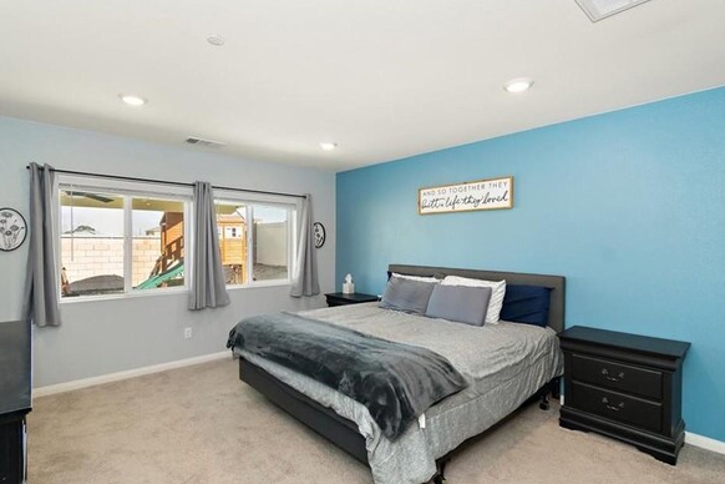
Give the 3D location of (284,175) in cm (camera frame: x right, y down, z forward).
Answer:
(-105, -90, 507)

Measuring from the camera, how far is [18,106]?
2.88 metres

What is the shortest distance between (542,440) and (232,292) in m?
3.54

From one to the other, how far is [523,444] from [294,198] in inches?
151

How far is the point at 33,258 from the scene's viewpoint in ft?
10.6

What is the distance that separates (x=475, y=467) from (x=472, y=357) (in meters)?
0.65

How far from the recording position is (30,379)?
4.53 feet

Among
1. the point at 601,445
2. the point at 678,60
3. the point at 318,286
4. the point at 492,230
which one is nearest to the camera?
the point at 678,60

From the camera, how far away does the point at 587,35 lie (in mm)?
1926

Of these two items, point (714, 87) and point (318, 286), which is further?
point (318, 286)

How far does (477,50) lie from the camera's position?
6.80 ft

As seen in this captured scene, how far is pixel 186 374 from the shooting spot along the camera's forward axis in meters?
3.91

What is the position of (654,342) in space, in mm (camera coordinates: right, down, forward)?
(2064, 708, 2711)

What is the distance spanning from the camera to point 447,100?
9.19 ft

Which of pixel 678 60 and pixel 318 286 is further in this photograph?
pixel 318 286

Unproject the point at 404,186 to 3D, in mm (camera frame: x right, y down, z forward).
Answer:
(516, -689, 4678)

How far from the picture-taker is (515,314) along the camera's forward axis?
11.1 ft

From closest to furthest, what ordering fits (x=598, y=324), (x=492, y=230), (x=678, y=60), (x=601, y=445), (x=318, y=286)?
(x=678, y=60)
(x=601, y=445)
(x=598, y=324)
(x=492, y=230)
(x=318, y=286)

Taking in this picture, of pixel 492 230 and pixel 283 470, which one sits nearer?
pixel 283 470

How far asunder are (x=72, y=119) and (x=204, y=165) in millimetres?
1336

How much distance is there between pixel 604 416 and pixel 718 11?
2473 mm

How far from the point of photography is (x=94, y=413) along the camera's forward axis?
300 centimetres

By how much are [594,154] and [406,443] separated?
2.69m
